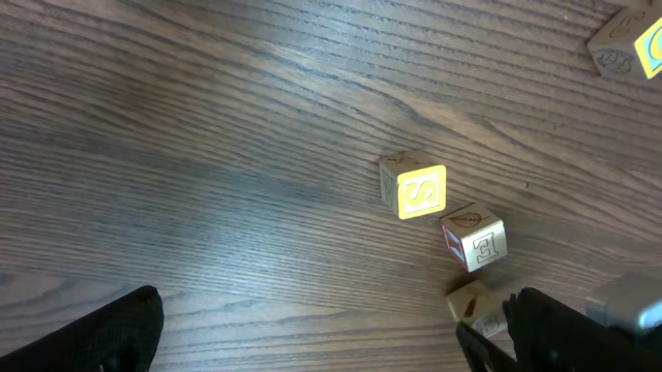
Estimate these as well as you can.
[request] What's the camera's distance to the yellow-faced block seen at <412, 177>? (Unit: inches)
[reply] 7.4 in.
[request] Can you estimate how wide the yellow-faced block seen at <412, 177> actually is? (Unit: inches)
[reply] 1.5 in.
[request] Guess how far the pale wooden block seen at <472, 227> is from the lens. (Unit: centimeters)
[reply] 22.1 cm.
